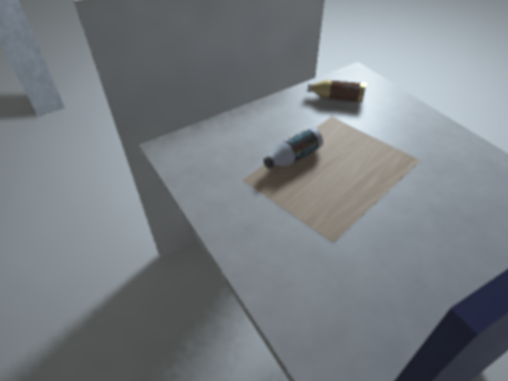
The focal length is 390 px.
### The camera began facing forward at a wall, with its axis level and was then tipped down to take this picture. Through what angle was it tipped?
approx. 46 deg

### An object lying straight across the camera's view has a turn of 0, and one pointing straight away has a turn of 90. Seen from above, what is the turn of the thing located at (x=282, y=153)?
approx. 37 deg

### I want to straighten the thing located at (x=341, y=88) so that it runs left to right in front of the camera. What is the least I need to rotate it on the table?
approx. 13 deg

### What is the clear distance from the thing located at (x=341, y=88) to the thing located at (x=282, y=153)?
approx. 0.20 metres

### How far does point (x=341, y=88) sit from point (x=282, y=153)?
approx. 0.35 metres

